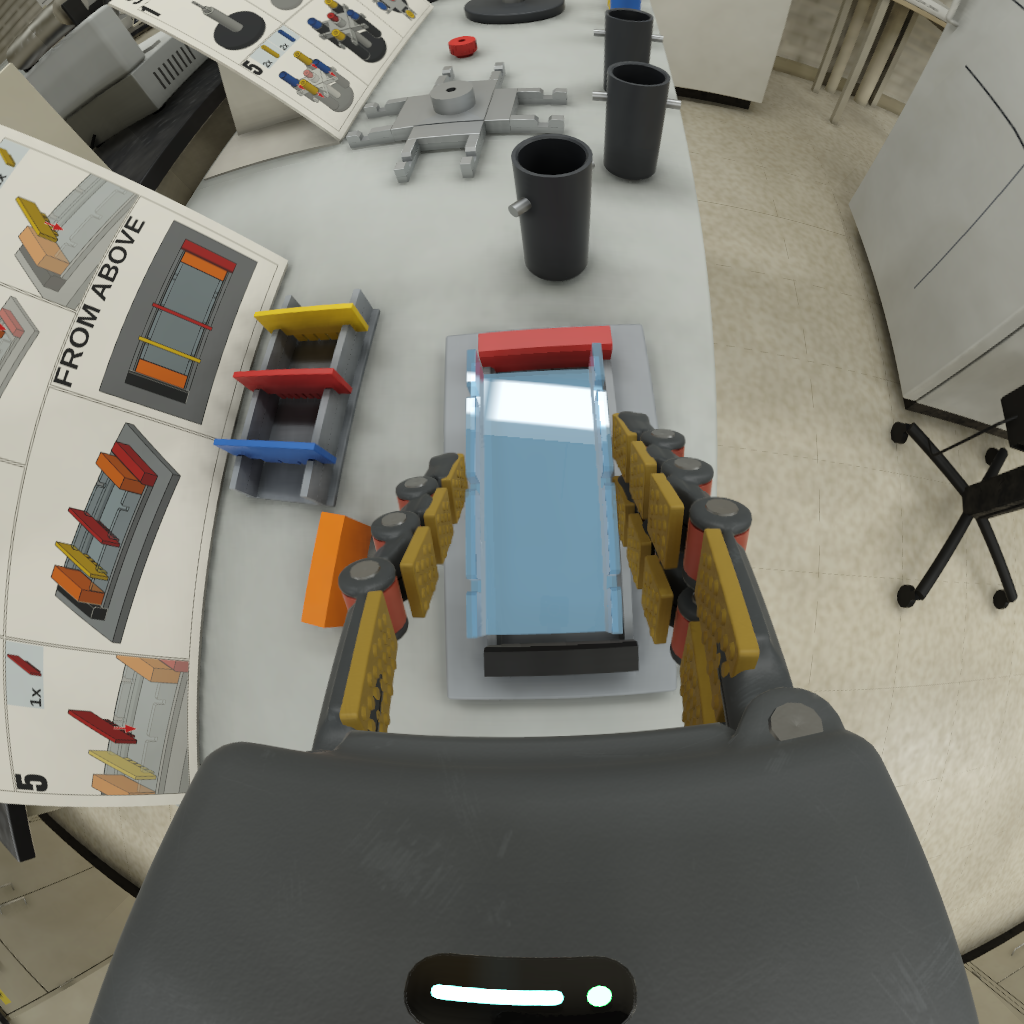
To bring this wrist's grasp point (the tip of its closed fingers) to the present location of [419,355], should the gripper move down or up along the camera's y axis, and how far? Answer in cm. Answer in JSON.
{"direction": "up", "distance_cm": 9.3}

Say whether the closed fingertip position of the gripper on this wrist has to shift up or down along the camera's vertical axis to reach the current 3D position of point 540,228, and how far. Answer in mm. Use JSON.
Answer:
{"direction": "up", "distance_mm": 157}

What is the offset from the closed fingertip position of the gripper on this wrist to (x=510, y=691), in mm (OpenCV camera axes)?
(-11, 99, 62)

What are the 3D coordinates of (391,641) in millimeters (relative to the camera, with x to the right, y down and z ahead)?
(-29, 31, 108)

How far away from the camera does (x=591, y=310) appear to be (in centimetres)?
28.4

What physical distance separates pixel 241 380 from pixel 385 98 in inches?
15.24

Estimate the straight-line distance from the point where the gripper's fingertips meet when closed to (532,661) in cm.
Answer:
8.7

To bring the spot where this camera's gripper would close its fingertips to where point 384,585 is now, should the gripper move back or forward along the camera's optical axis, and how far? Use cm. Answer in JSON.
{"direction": "back", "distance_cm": 5.9}

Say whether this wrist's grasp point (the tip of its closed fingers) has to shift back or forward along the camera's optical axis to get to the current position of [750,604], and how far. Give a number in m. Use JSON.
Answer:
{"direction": "back", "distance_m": 0.097}

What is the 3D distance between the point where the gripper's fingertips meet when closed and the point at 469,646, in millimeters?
107

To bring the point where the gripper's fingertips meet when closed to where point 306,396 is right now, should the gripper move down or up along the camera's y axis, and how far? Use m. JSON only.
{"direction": "up", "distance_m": 0.069}

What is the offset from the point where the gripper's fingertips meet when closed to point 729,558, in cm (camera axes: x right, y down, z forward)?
(3.2, 1.6, -8.4)

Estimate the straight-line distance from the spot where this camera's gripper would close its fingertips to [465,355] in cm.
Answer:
13.7

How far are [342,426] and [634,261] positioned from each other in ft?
0.741

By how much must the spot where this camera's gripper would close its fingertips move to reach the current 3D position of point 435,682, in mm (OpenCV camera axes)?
(-52, 102, 82)

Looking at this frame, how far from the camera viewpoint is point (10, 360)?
0.155 metres

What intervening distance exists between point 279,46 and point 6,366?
1.317 ft

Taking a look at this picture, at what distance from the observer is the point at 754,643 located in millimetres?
64

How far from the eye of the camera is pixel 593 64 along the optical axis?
1.152 ft

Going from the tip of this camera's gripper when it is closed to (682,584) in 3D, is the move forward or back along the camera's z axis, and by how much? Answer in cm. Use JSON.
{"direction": "back", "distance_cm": 4.7}
